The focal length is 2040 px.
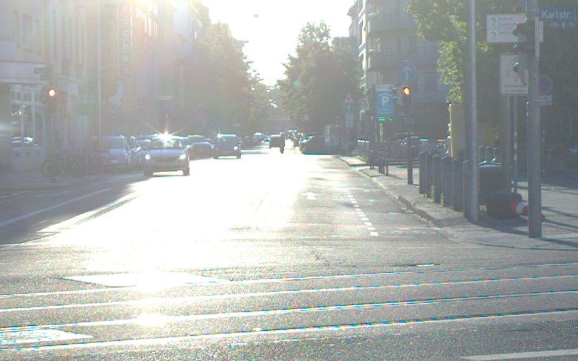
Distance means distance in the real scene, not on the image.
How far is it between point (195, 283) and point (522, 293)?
3.39 m

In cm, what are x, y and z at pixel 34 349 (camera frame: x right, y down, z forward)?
(-174, 115, 1404)

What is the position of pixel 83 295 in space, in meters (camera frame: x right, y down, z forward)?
(-1.84, 1.03, 18.36)

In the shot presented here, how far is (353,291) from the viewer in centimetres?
1850

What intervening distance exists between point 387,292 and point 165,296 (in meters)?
1.99

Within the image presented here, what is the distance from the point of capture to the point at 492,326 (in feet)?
48.8

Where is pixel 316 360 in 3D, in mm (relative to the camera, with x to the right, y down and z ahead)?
(174, 1148, 13104)

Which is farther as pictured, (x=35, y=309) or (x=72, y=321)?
(x=35, y=309)

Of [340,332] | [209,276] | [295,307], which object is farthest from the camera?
[209,276]

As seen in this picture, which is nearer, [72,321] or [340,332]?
[340,332]

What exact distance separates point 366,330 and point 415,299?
2.74 m

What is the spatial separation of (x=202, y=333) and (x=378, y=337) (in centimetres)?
139

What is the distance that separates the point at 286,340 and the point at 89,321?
96.4 inches

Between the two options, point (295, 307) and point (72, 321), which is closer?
point (72, 321)

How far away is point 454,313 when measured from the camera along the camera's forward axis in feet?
54.0

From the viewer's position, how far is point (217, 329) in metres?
15.4

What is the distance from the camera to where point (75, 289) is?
63.7 ft

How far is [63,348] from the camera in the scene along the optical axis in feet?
46.0

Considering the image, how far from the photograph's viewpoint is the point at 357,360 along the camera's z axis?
42.9ft

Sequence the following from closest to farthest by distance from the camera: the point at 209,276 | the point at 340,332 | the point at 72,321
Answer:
1. the point at 340,332
2. the point at 72,321
3. the point at 209,276

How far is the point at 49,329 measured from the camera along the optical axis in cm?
1562

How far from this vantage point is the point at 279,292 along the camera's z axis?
59.8 ft

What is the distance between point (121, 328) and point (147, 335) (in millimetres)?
496
